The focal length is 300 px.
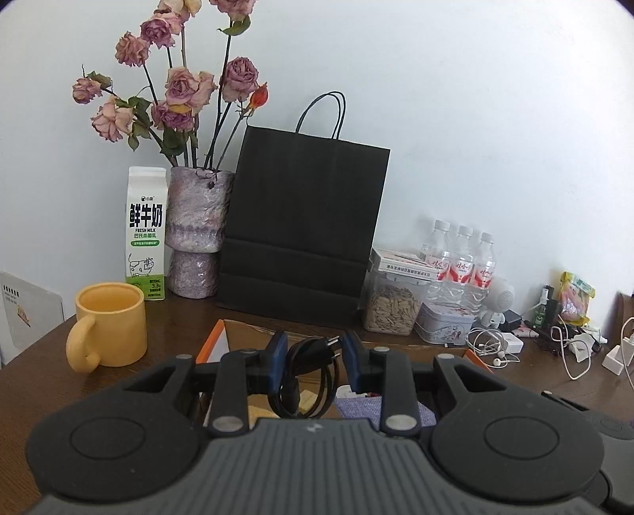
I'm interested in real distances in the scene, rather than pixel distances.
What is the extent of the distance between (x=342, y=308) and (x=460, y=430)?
0.472 m

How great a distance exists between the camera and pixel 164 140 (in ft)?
1.441

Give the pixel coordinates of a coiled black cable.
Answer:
(307, 380)

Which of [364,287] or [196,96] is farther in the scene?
[364,287]

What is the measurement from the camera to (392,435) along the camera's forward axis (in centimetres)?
5.6

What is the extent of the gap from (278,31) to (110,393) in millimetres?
698

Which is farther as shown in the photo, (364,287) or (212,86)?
(364,287)

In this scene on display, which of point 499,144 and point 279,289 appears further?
point 499,144

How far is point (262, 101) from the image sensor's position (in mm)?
347

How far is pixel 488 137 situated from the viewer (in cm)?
55.7

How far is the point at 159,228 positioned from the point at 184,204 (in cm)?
6.0

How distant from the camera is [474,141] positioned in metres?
0.560

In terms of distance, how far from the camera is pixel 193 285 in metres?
0.520

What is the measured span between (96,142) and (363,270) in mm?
706

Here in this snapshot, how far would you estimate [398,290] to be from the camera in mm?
520

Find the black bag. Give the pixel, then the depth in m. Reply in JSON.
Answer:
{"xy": [300, 234], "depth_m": 0.499}

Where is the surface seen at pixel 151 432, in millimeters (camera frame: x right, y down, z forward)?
(-36, 37, 50)

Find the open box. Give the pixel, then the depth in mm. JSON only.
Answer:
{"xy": [216, 344], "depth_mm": 290}

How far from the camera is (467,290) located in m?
0.595

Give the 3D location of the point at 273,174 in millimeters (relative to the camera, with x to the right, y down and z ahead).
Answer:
(-70, -151, 480)
